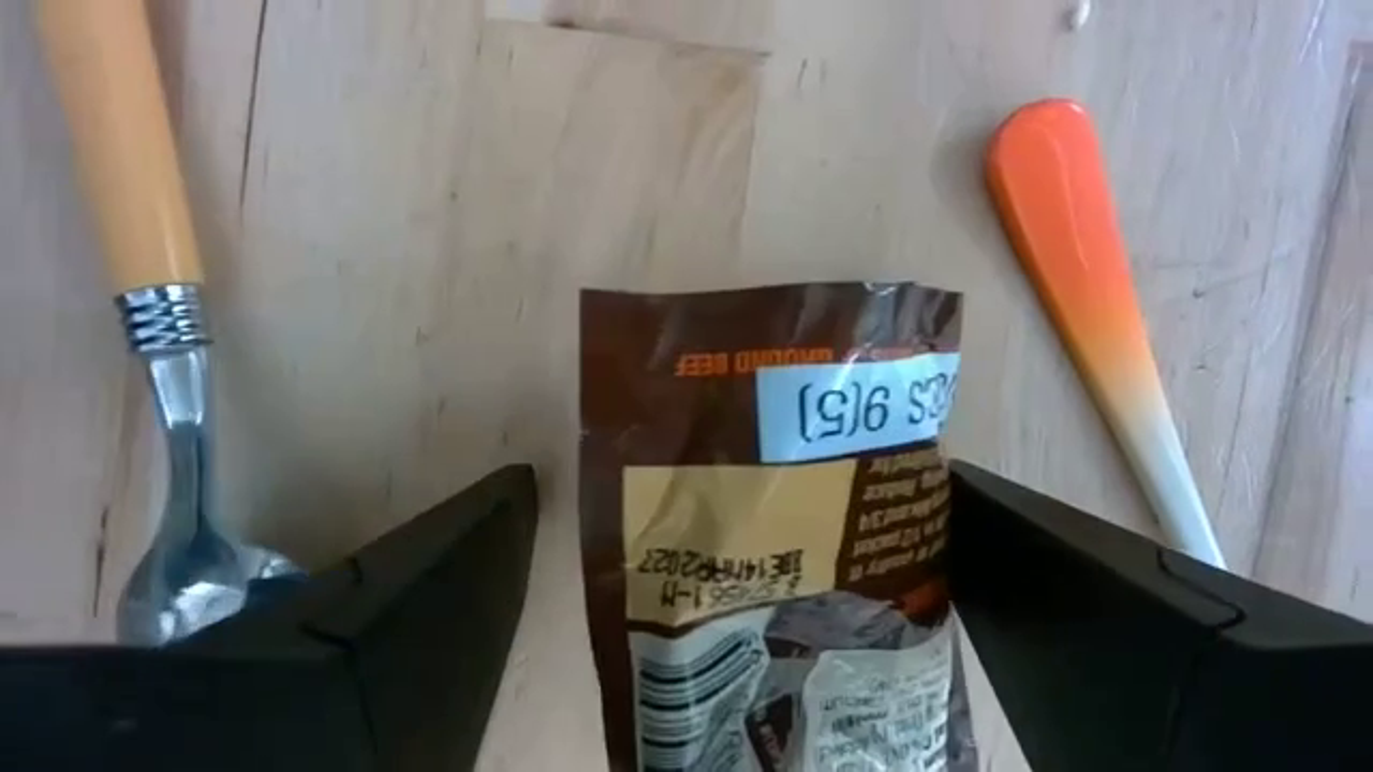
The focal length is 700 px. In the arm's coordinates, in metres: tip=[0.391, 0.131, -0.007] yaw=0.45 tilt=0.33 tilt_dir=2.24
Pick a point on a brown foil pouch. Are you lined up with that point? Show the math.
Brown foil pouch: at (777, 562)
Going straight down, the gripper lands at: (750, 498)
Error right in the image ≈ 0.002 m
Error up in the image ≈ 0.001 m
Image right, in the arm's axes = (cos(yaw), sin(yaw)) = (cos(0.45), sin(0.45)) = (0.900, 0.435)
Image up, in the arm's axes = (-sin(yaw), cos(yaw)) = (-0.435, 0.900)
Move = error right × image right + error up × image up = 0.002 × (0.900, 0.435) + 0.001 × (-0.435, 0.900) = (0.001, 0.002) m
New position = tip + move = (0.391, 0.131) + (0.001, 0.002) = (0.392, 0.133) m
Distance to move = √(0.001² + 0.002²) = 0.002 m
Lined up (within 0.02 m)? 0.002 < 0.02, so yes
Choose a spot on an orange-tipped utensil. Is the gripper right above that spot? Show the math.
Orange-tipped utensil: at (1090, 318)
Going straight down, the gripper lands at: (750, 498)
Error right in the image ≈ 0.051 m
Error up in the image ≈ 0.029 m
Image right, in the arm's axes = (cos(yaw), sin(yaw)) = (cos(0.45), sin(0.45)) = (0.900, 0.435)
Image up, in the arm's axes = (-sin(yaw), cos(yaw)) = (-0.435, 0.900)
Move = error right × image right + error up × image up = 0.051 × (0.900, 0.435) + 0.029 × (-0.435, 0.900) = (0.033, 0.048) m
New position = tip + move = (0.391, 0.131) + (0.033, 0.048) = (0.424, 0.179) m
Distance to move = √(0.033² + 0.048²) = 0.058 m
Lined up (within 0.02 m)? 0.058 ≥ 0.02, so no
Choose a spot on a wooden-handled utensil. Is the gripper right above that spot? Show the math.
Wooden-handled utensil: at (119, 149)
Going straight down, the gripper lands at: (750, 498)
Error right in the image ≈ -0.091 m
Error up in the image ≈ 0.052 m
Image right, in the arm's axes = (cos(yaw), sin(yaw)) = (cos(0.45), sin(0.45)) = (0.900, 0.435)
Image up, in the arm's axes = (-sin(yaw), cos(yaw)) = (-0.435, 0.900)
Move = error right × image right + error up × image up = -0.091 × (0.900, 0.435) + 0.052 × (-0.435, 0.900) = (-0.105, 0.007) m
New position = tip + move = (0.391, 0.131) + (-0.105, 0.007) = (0.286, 0.138) m
Distance to move = √((-0.105)² + 0.007²) = 0.105 m
Lined up (within 0.02 m)? 0.105 ≥ 0.02, so no
